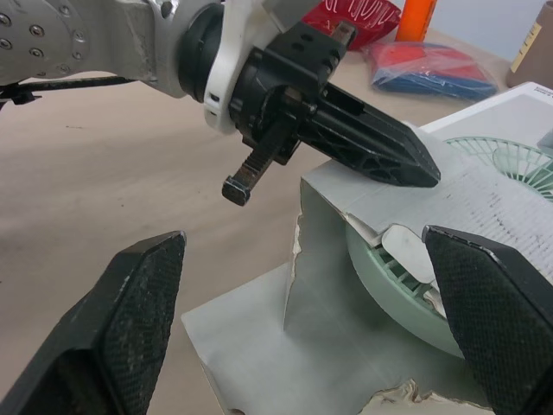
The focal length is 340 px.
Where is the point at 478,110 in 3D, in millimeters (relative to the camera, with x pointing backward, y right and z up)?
(-244, 146, 73)

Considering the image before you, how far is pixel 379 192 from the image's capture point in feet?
0.546

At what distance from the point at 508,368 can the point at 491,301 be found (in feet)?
0.042

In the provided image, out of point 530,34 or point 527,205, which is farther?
point 530,34

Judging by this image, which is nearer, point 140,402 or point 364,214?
point 140,402

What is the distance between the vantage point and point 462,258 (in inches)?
3.17

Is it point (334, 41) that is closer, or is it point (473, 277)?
point (473, 277)

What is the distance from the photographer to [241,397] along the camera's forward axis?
0.633ft

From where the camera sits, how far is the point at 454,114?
0.777 ft

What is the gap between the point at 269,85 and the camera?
0.478 feet

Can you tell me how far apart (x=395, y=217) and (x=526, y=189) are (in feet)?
0.245

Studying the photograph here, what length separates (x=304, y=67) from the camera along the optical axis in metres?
0.142

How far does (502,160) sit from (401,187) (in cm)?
7.4

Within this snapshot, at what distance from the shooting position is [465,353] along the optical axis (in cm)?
7.9

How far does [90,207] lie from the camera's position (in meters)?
0.288

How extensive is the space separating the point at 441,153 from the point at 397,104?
28.0 centimetres

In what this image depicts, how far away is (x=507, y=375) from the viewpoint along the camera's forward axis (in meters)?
0.065

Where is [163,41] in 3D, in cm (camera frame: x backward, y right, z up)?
(-14.8, -5.1, 7.5)

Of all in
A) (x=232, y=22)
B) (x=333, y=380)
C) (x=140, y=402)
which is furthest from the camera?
(x=333, y=380)

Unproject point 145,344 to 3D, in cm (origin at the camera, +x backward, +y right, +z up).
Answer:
(-7.1, -2.8, -2.8)

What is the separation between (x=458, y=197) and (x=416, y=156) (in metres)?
0.031

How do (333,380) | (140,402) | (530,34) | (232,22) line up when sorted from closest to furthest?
(140,402) → (232,22) → (333,380) → (530,34)

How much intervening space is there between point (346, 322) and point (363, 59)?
1.488 feet
